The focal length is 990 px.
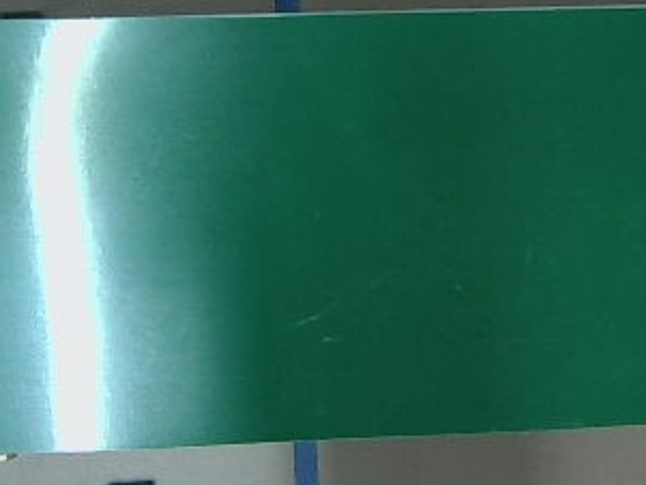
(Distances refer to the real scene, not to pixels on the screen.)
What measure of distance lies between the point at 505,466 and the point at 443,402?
0.10 m

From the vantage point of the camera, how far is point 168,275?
350 millimetres

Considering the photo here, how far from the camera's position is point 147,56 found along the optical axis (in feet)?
1.09

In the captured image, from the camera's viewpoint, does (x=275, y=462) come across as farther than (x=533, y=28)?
Yes

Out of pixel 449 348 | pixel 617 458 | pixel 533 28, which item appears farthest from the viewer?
pixel 617 458

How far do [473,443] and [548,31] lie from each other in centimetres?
19.1

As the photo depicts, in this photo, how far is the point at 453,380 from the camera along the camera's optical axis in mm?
357

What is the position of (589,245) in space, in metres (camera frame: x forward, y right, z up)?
(0.347, 0.094, -0.001)

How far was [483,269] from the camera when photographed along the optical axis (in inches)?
13.75

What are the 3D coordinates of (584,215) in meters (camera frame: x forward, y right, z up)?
(0.345, 0.092, 0.009)

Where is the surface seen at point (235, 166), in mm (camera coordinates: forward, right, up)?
(342, -30, 26)

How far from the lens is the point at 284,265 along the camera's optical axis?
349 mm

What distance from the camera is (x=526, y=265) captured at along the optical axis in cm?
34.9

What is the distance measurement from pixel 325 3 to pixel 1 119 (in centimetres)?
13.4

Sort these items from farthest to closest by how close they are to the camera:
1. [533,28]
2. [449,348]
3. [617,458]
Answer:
[617,458], [449,348], [533,28]

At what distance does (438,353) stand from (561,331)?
0.04 metres

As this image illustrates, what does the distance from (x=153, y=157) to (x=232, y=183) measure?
0.03 meters

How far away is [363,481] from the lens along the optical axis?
441mm

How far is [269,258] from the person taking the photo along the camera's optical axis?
34.9 centimetres

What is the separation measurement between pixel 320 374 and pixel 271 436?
28mm

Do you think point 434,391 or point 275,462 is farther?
point 275,462

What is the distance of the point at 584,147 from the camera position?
0.34m

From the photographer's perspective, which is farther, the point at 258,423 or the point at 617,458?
the point at 617,458
